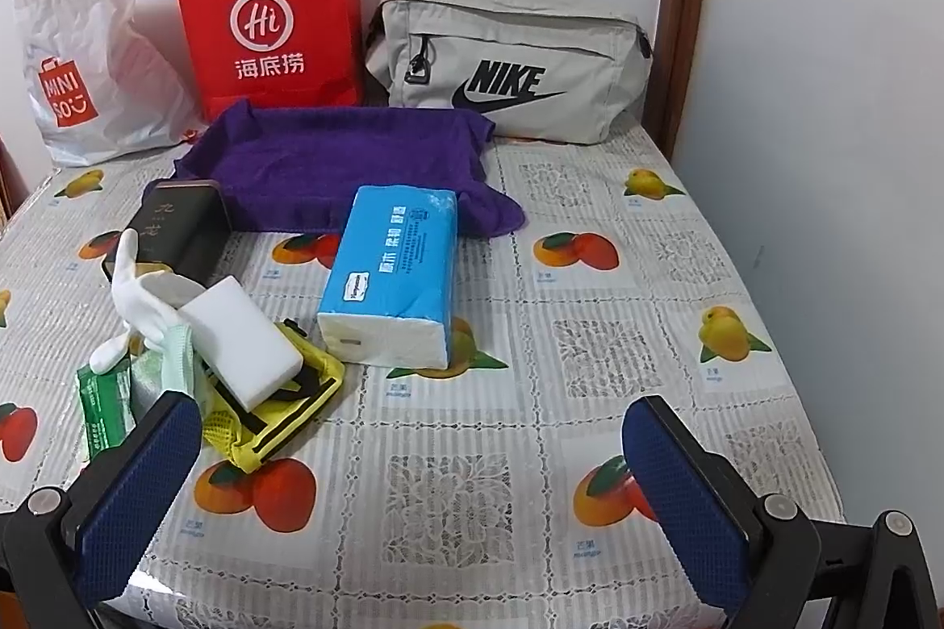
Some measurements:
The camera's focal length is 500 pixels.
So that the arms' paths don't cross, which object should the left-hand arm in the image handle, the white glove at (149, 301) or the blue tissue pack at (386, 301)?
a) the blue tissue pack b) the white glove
b) the white glove
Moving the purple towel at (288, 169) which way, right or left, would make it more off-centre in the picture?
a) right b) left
b) left
